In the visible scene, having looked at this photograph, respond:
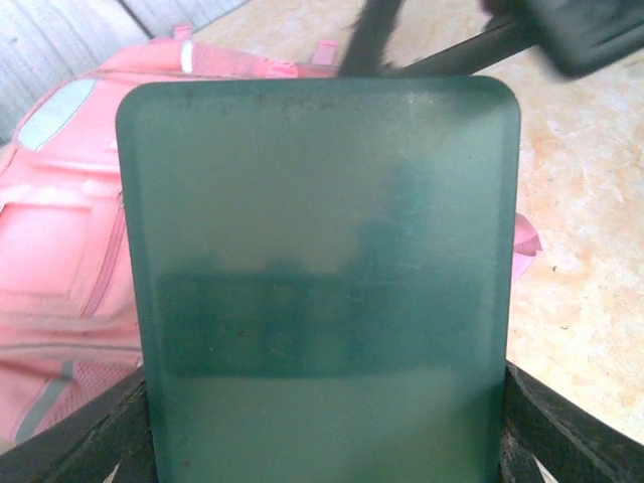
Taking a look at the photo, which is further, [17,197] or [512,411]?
[17,197]

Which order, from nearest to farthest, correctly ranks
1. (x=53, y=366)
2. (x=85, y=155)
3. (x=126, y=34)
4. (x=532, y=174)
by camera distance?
(x=53, y=366) < (x=85, y=155) < (x=532, y=174) < (x=126, y=34)

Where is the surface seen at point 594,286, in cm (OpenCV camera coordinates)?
(22.9, 3.7, 32.5)

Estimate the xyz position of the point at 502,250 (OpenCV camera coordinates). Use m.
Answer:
(0.037, 0.002, 0.079)

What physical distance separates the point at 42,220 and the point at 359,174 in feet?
0.977

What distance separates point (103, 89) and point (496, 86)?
1.389 ft

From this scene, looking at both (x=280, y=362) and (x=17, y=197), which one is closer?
(x=280, y=362)

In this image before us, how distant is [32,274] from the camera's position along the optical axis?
269 mm

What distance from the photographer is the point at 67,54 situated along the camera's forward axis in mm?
488

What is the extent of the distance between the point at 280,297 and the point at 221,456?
0.126 feet

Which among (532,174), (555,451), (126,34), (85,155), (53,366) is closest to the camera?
(555,451)

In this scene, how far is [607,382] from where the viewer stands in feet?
0.940

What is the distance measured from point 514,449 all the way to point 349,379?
0.037 meters

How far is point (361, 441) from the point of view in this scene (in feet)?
0.277

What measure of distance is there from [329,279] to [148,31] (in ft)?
1.860

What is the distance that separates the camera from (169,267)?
78 millimetres

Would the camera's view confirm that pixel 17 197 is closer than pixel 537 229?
Yes

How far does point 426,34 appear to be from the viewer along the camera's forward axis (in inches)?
20.12

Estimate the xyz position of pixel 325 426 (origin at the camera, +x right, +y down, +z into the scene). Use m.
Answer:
(0.001, 0.039, 0.084)

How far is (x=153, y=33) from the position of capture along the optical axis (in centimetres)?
51.3

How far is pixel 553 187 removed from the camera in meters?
0.378

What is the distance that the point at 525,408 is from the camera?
78 millimetres

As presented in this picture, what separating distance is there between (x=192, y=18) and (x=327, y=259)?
1.895 ft
